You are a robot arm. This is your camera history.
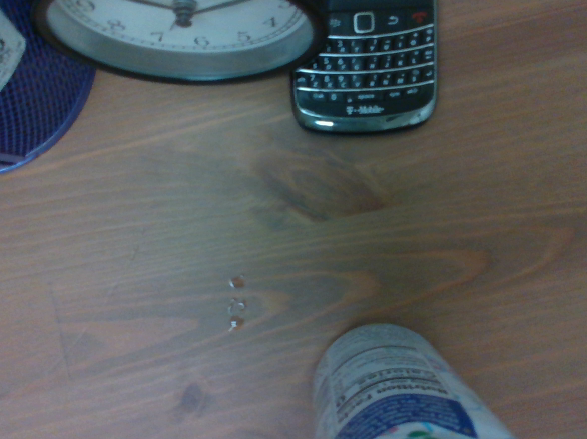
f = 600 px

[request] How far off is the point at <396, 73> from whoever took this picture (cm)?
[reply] Depth: 24.3 centimetres.
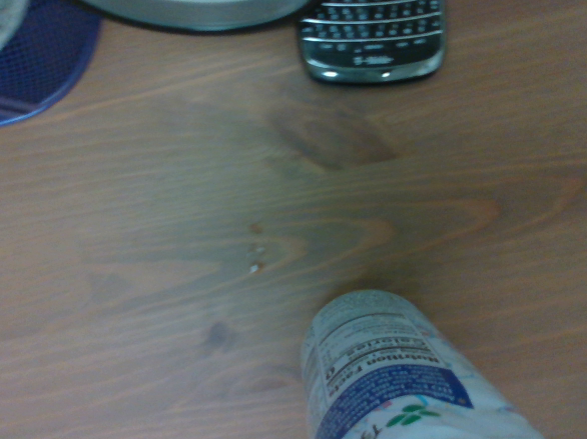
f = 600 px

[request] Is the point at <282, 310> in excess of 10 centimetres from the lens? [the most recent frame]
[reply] yes
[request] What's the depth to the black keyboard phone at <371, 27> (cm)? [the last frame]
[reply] Depth: 24.3 centimetres.
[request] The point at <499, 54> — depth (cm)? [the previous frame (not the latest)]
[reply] The point at <499, 54> sits about 25.5 centimetres away.
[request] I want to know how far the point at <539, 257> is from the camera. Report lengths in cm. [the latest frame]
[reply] I'd estimate 26.5 centimetres.
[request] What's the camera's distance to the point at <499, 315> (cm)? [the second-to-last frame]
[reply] I'd say 25.7 centimetres.
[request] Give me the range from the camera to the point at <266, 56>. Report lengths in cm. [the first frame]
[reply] 23.2 centimetres.
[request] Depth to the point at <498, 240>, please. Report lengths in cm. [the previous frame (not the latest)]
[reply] I'd say 25.6 centimetres.
